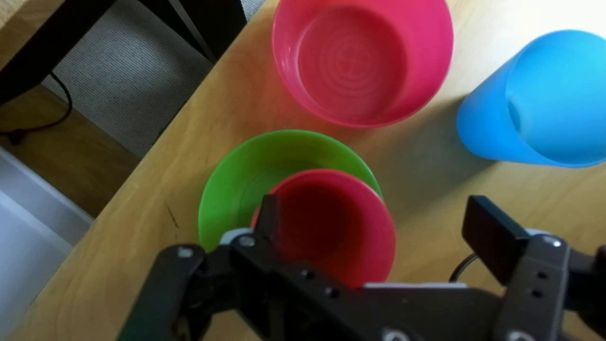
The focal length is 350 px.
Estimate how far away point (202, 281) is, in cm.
10.6
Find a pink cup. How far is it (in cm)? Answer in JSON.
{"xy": [364, 242], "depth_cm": 21.7}
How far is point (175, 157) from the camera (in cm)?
26.6
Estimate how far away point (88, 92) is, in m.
1.04
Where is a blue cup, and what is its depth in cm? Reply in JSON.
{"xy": [558, 103], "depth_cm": 23.8}
